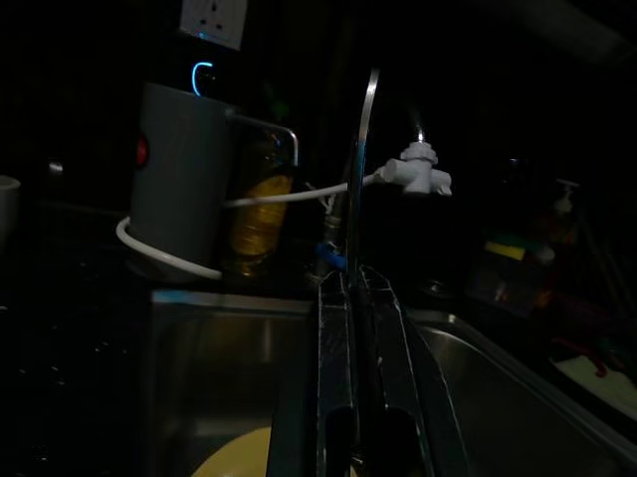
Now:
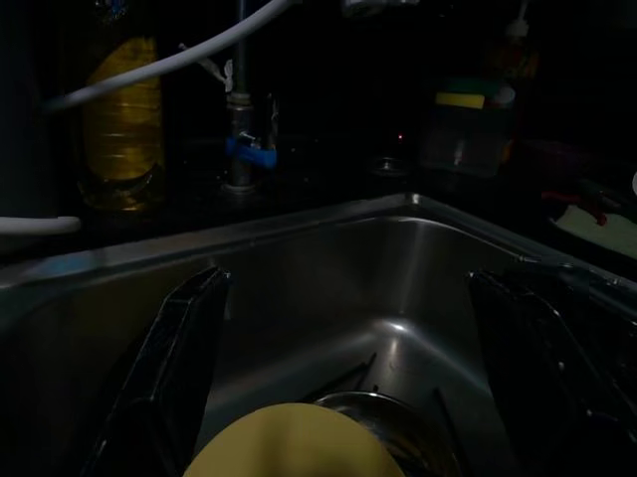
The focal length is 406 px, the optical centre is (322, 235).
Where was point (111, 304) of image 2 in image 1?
[219, 331]
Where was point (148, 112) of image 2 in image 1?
[274, 217]
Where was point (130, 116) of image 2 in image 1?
[263, 218]
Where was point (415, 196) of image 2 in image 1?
[451, 316]
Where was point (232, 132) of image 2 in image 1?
[323, 240]
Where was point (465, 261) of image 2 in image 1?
[479, 378]
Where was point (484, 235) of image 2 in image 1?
[498, 359]
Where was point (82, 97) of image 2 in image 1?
[243, 203]
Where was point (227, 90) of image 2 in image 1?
[327, 213]
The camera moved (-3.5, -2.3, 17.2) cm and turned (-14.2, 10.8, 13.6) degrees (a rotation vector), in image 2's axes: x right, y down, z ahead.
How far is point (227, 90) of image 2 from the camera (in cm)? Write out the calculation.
Match in image 1: (327, 213)
Lens distortion: small
Corrected for the turn = (327, 213) rotated by (14.2, -10.8, -13.6) degrees = (230, 117)
Disparity in y = 117 - 90 = 27 px
Pixels from centre = 117 - 235 = -118 px
Depth = (focal length * move down - pixels from centre * move ahead) / disparity = (406 * (-2.3) - (-118) * 17.2) / 27 = (-933.8 - (-2029.6)) / 27 = 1095.8 / 27 = 40.6 cm
